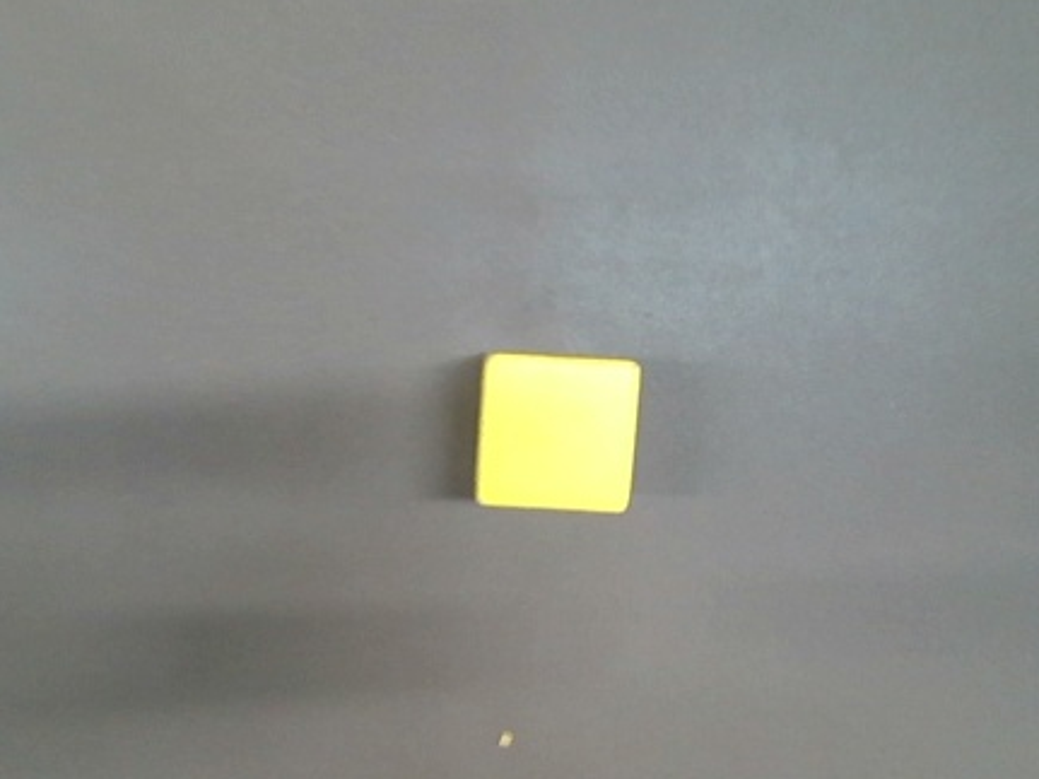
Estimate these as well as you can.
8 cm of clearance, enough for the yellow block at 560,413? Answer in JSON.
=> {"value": true}
